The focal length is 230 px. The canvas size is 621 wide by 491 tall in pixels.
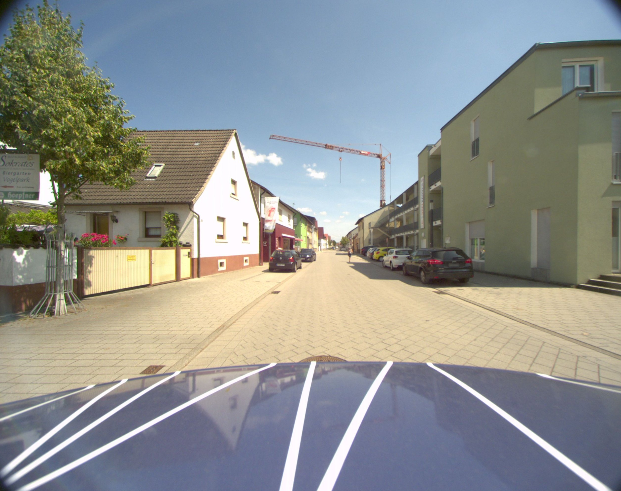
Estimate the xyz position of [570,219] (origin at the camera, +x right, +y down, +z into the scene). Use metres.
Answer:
(8.74, -0.85, 7.45)

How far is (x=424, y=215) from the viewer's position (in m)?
20.1

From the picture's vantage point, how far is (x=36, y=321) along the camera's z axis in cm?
505

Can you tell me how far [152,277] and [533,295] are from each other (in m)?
13.3

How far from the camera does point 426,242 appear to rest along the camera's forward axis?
20.0 metres

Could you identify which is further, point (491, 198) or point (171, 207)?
point (491, 198)

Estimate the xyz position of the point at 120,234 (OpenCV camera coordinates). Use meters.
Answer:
(-8.88, -0.51, 10.75)

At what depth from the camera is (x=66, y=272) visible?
17.0 ft

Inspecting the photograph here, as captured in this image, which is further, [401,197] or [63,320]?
[401,197]

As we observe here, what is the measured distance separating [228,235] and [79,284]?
7599mm

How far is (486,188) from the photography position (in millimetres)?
11768

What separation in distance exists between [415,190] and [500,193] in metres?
18.4

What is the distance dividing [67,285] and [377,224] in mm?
42692

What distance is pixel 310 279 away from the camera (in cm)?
1185

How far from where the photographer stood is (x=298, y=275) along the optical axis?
1358 cm

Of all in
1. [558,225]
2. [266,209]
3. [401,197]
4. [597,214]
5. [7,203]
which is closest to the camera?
[7,203]

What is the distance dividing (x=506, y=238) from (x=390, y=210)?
34252 mm

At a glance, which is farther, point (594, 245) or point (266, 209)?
point (266, 209)

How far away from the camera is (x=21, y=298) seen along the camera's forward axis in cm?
525

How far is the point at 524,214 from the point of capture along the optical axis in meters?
9.33

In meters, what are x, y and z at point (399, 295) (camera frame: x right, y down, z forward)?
(3.16, 1.76, 7.88)

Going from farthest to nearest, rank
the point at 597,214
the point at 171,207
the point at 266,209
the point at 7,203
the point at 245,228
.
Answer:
1. the point at 266,209
2. the point at 245,228
3. the point at 171,207
4. the point at 597,214
5. the point at 7,203

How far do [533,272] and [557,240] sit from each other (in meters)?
1.64
